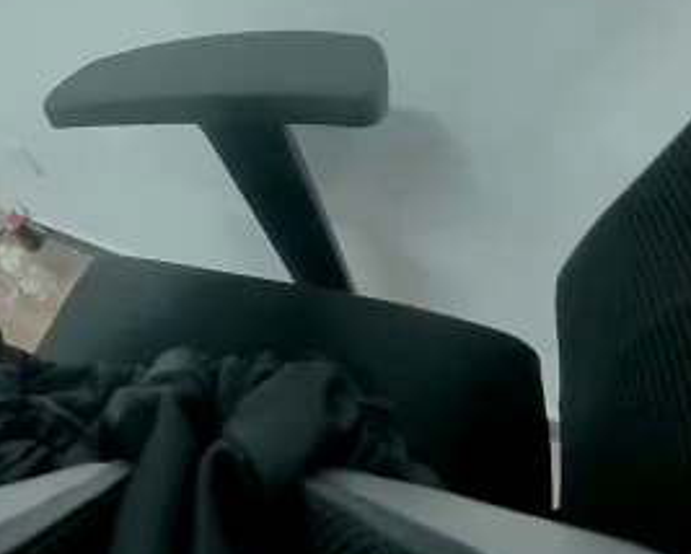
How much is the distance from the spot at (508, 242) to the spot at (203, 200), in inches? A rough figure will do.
15 inches
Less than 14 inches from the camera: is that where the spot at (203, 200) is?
Nope
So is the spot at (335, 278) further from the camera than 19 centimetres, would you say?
Yep
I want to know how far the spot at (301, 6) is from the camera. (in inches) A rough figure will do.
10 inches
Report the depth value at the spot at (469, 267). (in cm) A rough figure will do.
43 centimetres
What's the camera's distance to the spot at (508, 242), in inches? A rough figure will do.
15 inches
